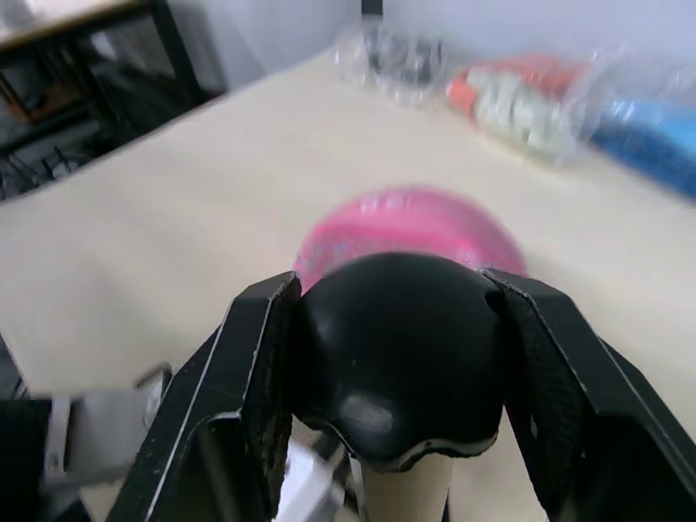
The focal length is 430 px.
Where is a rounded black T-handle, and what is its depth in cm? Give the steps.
Position in the image: (397, 337)
Endpoints: (290, 361), (498, 361)
Apparent size = 498 - 290 = 208 px
True size ~ 3.7 cm
Distance from the camera = focal length * true size / apparent size = 430 * 3.7 / 208 = 7.6 cm
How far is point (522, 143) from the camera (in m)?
0.546
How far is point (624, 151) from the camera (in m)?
0.512
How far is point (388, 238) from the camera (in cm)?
27.7
